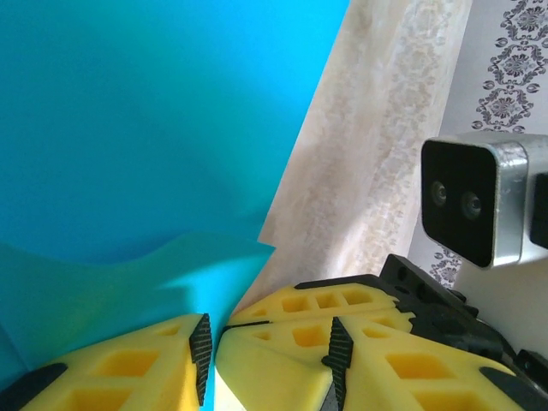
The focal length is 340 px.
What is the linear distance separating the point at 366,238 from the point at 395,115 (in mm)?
97

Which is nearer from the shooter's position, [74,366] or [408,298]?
[74,366]

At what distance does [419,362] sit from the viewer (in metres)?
0.072

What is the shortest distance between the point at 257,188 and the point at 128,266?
5.0 cm

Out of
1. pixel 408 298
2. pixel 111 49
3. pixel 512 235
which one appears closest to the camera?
pixel 111 49

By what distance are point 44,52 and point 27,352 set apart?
0.052 m

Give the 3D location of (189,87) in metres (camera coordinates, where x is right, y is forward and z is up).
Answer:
(-0.018, 0.077, 0.028)

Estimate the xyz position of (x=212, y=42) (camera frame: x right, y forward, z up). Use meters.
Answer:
(-0.013, 0.079, 0.039)

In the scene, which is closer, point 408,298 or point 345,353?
point 345,353

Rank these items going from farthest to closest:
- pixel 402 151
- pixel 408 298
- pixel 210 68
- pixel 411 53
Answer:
pixel 402 151
pixel 411 53
pixel 408 298
pixel 210 68

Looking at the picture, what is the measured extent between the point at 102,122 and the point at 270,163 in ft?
0.199

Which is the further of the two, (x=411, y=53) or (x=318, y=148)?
(x=411, y=53)

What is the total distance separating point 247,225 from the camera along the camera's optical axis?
112 millimetres

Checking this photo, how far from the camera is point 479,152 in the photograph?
0.337ft

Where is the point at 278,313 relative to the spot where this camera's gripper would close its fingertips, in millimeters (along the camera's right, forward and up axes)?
(3, 26, -3)

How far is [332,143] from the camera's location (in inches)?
6.24

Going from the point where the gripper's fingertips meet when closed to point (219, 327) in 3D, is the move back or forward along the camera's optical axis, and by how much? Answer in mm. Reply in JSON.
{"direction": "forward", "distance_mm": 19}

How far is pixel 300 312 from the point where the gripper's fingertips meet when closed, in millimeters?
29

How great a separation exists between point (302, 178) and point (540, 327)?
0.097 meters

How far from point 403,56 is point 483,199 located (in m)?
0.157

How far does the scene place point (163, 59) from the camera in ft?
0.227

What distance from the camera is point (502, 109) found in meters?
0.501

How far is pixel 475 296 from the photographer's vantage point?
13.5 cm

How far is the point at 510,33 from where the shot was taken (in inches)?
18.63

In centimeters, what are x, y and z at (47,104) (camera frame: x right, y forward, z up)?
(-3.5, 5.3, 1.7)

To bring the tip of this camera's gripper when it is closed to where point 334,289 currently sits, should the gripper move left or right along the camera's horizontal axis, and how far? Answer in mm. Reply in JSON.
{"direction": "right", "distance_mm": 25}

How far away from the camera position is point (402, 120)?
0.269m
